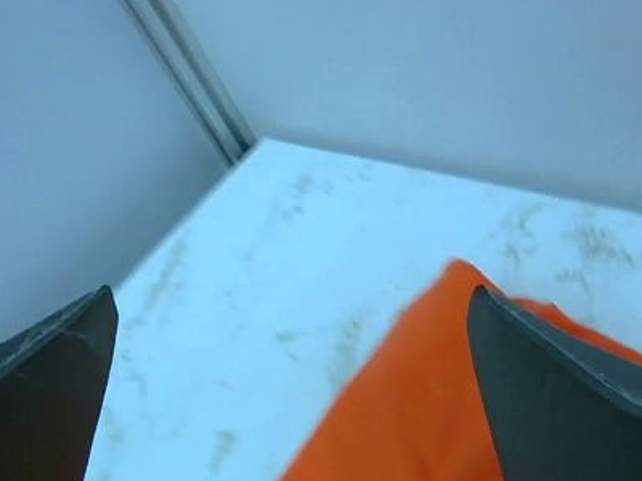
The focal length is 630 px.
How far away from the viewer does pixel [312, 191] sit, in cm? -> 50.4
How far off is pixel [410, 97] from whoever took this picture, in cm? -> 44.2
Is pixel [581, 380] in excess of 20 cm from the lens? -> No.
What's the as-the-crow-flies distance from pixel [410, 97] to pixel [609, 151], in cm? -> 13.8
